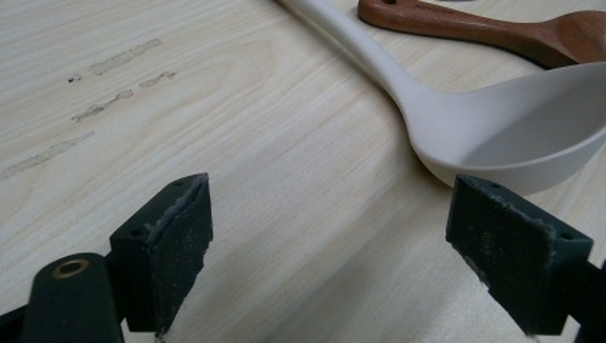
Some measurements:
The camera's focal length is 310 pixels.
Looking through the camera, the cream plastic ladle near (500, 129) is about 0.156 m away.
The estimated distance from the cream plastic ladle near (500, 129) to the surface at (500, 316) is 0.089 m.
The surface at (500, 316) sits 0.121 m from the camera.
